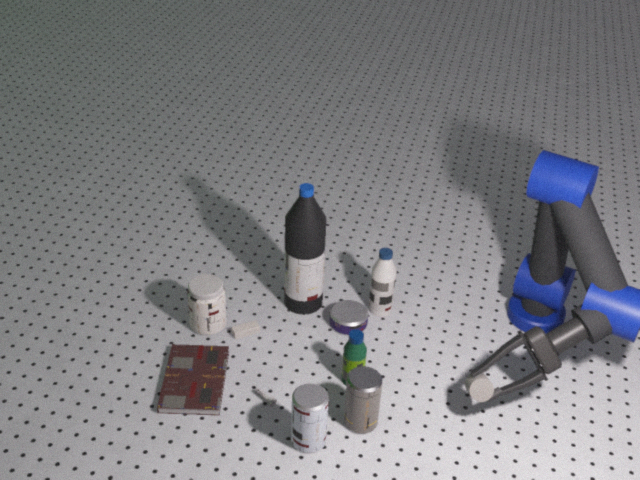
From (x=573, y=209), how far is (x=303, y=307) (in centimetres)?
62.2

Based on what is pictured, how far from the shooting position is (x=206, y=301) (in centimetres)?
165.7

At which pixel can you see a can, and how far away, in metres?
(309, 418), 1.410 metres

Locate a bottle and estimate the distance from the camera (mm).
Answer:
(382,284), 1726 mm

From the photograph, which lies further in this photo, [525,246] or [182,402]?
[525,246]

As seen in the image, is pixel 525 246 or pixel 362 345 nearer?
pixel 362 345

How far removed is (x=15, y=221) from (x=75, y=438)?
76.0 cm

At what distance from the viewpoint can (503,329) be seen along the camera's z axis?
176.1 centimetres

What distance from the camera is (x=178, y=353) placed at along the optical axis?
1645mm

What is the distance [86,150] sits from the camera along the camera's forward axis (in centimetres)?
232.4

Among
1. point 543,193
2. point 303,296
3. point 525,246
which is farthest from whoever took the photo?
point 525,246

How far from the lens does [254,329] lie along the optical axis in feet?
5.62

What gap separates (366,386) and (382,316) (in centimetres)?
35.3

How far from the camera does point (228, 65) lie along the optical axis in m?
2.83

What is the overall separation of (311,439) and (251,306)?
43.3 cm

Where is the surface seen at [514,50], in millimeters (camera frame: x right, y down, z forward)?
(741, -722, 3027)

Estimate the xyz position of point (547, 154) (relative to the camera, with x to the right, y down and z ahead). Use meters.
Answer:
(0.428, -0.161, 1.495)

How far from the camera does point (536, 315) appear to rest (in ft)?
5.73

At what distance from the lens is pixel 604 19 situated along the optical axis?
3.32m
